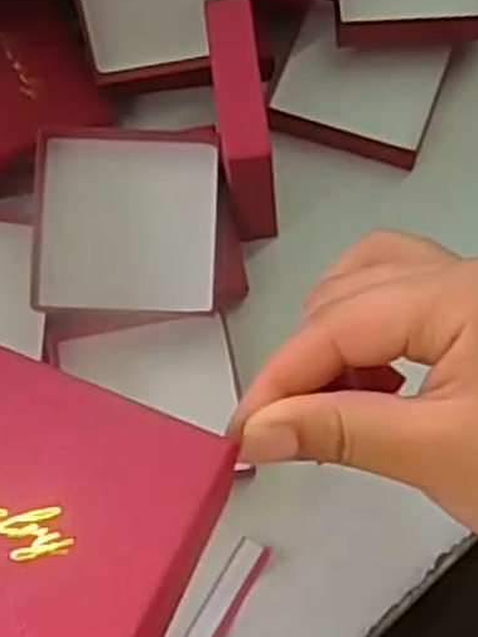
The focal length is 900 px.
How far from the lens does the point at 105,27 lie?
500 mm

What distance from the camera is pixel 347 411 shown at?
222mm

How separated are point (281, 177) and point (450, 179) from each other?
0.096m

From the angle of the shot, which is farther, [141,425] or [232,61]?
[232,61]

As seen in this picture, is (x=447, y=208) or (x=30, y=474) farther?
(x=447, y=208)

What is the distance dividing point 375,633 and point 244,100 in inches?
10.26

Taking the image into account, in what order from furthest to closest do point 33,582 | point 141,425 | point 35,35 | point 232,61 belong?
point 35,35, point 232,61, point 141,425, point 33,582

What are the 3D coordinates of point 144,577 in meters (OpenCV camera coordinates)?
(-0.019, 0.053, 0.184)

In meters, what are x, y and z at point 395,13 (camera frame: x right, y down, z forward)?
(0.088, -0.172, 0.511)

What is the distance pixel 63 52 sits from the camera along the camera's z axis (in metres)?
0.488

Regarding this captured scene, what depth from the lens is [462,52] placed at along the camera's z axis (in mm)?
518

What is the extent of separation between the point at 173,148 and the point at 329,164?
9.0 centimetres

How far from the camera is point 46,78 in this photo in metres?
0.480

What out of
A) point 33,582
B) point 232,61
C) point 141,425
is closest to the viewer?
point 33,582

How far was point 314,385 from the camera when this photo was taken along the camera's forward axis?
0.751ft

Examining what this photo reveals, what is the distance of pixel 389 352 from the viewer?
223 millimetres

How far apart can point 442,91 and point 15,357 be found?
36.9cm

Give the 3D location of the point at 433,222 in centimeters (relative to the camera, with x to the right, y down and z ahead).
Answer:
(10.8, -5.3, 50.4)

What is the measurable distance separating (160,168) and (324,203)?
3.73 inches

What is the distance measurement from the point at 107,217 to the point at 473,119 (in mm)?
215

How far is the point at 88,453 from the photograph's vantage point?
0.205 m

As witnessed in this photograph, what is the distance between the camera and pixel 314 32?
1.747 feet

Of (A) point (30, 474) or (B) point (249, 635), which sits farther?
(B) point (249, 635)
